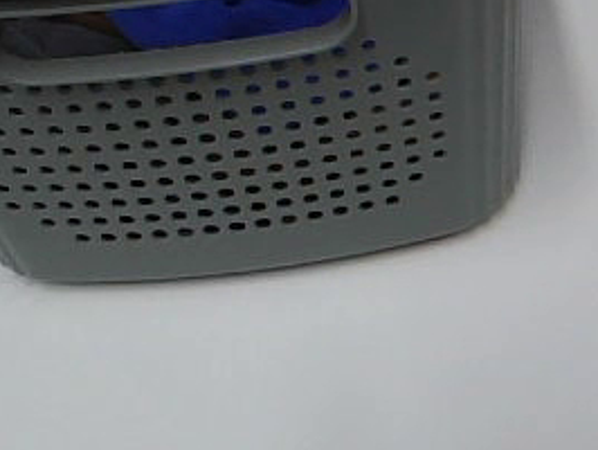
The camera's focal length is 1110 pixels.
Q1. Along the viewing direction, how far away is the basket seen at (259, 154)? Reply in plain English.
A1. Depth: 40.3cm.

